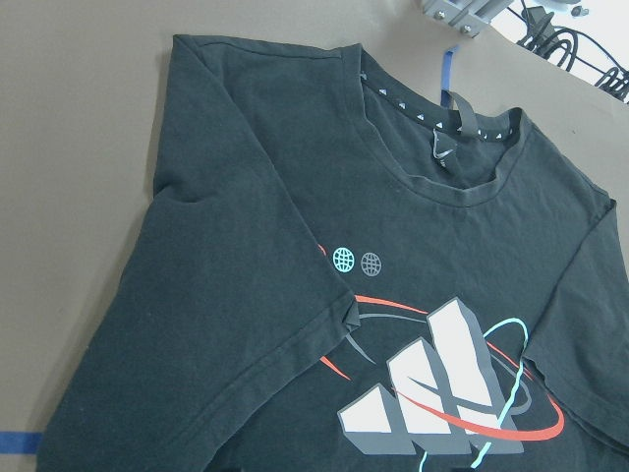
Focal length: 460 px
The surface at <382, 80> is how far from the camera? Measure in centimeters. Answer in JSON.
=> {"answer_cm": 38.3}
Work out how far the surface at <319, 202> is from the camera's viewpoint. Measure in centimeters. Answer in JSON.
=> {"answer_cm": 32.9}
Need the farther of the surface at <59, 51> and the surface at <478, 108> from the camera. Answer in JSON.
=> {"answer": "surface at <478, 108>"}
